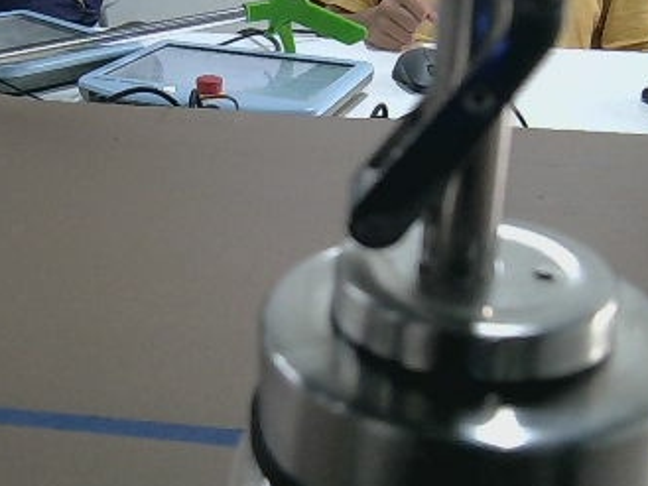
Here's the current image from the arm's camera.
**Looking at this photo, would you say pixel (339,152) is nearer to the camera than pixel (194,429)? Answer yes or no.**
no

**Is distance camera to pixel (125,34) smaller than 200 cm? Answer yes or no.**
yes

**In this image, is pixel (355,300) over 15 cm away from the camera? Answer yes or no.**
no

**depth from camera for pixel (117,54)
Answer in a sentence.**
The camera is 112.1 cm from pixel (117,54).

**How far into the scene is pixel (457,307), counting from the camera? Answer in a sentence.**
The depth is 10.6 cm.

**Find out if pixel (211,294) is farther than 84 cm from the camera
Answer yes or no.**
no

**Say how far pixel (117,54) is from pixel (457,307). Answer in a sentence.**
I'd say 107.9 cm.

